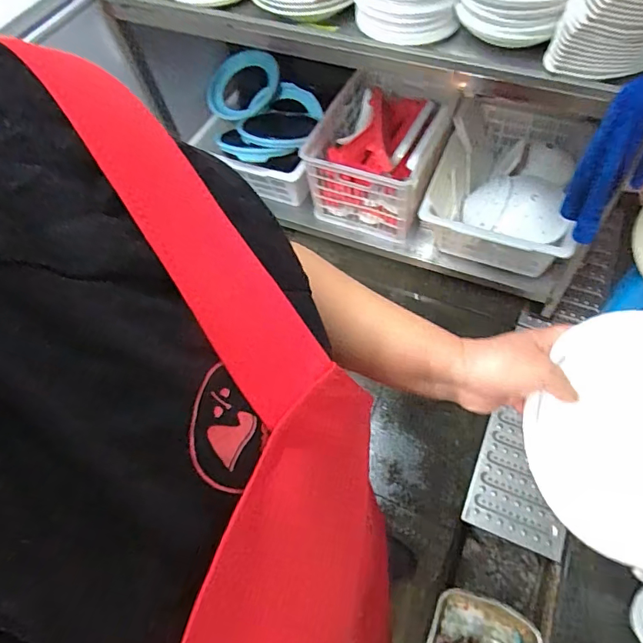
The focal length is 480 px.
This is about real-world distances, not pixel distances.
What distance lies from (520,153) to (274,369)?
141.5cm

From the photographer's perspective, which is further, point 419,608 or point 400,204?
point 400,204

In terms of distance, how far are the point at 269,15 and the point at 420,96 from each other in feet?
2.029

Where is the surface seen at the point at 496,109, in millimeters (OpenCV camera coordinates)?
(546, -661, 1379)

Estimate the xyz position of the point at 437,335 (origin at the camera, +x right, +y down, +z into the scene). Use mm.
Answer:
(99, 11, 397)

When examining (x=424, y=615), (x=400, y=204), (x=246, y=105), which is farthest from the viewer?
(x=246, y=105)

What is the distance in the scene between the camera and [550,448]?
0.401 meters

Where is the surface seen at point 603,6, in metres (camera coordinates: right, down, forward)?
(0.424, -0.474, 0.633)

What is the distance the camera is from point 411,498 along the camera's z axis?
1.241m

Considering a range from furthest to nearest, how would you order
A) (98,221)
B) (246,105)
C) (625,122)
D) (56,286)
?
(246,105)
(625,122)
(98,221)
(56,286)

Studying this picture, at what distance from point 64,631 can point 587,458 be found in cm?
38.0

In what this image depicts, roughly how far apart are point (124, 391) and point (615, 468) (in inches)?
15.45

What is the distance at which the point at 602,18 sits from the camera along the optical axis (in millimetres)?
651

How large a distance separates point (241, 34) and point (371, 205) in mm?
559

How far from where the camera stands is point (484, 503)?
47.42 inches

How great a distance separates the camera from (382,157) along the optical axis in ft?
4.106

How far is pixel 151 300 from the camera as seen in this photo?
0.720 ft

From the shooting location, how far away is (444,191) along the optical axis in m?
1.306

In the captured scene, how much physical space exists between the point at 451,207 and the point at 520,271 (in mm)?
272

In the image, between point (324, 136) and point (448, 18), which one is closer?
point (448, 18)

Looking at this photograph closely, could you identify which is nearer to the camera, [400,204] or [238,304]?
[238,304]

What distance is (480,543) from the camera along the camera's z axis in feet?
4.191

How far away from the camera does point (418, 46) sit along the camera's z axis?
0.846m
